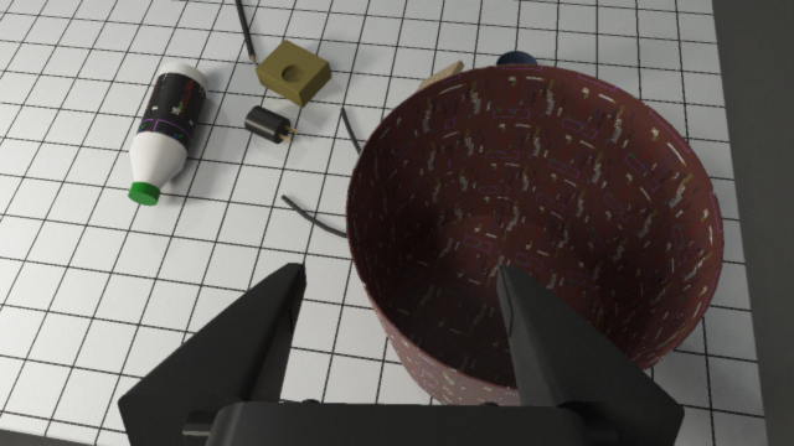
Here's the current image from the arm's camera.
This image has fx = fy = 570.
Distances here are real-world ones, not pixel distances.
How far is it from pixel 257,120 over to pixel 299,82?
About 6.9 cm.
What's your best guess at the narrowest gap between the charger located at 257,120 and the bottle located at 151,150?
About 5.5 cm.
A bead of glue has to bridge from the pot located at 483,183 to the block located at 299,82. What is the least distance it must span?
About 22.2 cm.
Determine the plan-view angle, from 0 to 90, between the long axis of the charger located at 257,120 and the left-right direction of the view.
About 29°.
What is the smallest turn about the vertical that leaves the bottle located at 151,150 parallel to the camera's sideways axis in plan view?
About 84°.
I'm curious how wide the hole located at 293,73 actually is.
About 2.9 cm.
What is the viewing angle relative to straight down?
About 27°.
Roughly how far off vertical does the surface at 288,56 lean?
About 90°.
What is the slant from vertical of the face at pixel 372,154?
About 3°.
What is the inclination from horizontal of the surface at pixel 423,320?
About 0°.
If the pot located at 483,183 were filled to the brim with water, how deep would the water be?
About 21.0 cm.
